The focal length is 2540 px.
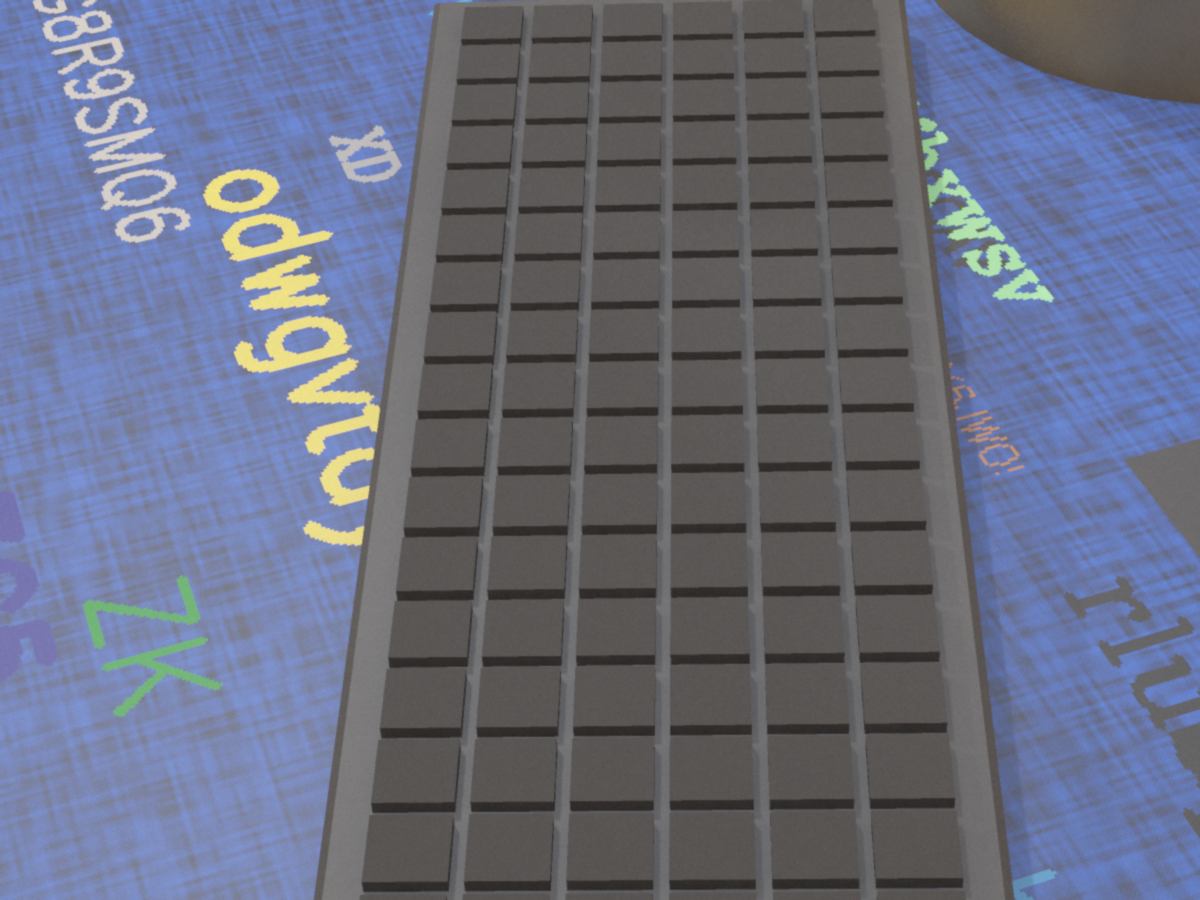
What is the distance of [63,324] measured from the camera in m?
0.625

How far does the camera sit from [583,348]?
23.13 inches

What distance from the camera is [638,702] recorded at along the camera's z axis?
0.500m

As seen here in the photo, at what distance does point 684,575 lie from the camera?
1.727 feet

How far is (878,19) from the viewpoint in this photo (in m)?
0.686

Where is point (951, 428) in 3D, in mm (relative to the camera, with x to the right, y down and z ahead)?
(78, -5, 562)

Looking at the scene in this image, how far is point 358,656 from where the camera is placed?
1.697ft

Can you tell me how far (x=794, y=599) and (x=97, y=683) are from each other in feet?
0.484

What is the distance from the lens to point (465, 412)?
0.569 meters

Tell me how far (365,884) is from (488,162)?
0.228 meters

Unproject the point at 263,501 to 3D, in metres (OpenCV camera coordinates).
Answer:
(-0.076, 0.012, 0.574)

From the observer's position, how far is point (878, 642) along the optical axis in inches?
20.07

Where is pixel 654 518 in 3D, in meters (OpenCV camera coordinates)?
(0.012, 0.015, 0.540)

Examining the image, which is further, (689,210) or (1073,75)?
(1073,75)

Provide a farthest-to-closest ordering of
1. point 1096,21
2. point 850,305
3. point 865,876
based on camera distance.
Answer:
point 1096,21, point 850,305, point 865,876

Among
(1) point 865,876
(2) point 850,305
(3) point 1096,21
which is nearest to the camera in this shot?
(1) point 865,876

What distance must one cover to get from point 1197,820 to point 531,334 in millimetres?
190

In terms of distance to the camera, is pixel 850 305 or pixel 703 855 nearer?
pixel 703 855

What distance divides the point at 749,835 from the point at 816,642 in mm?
52

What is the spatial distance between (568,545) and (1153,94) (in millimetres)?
236

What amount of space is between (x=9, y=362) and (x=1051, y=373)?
0.250 meters

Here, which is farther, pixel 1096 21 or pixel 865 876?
pixel 1096 21

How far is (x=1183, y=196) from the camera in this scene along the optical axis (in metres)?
0.645
